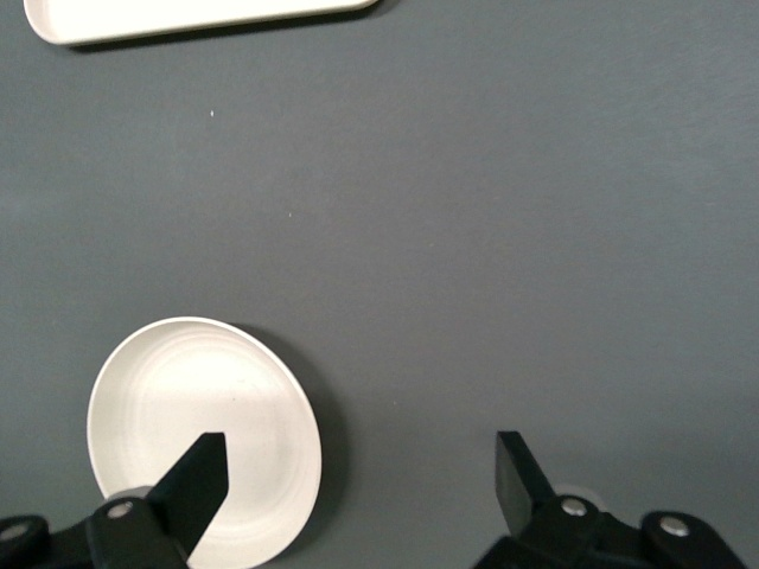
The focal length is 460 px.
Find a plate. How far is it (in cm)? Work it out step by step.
Position in the image: (185, 378)
Edges: (107, 358), (306, 520)
Span in the image = sqrt((306 - 107)**2 + (520 - 358)**2) = 257 px
Actual span ~ 19.6 cm
Distance from the camera = focal length * actual span / span in the image = 460 * 19.6 / 257 = 35.1 cm
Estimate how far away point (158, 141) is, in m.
0.36
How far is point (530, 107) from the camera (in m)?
0.30
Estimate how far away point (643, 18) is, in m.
0.28
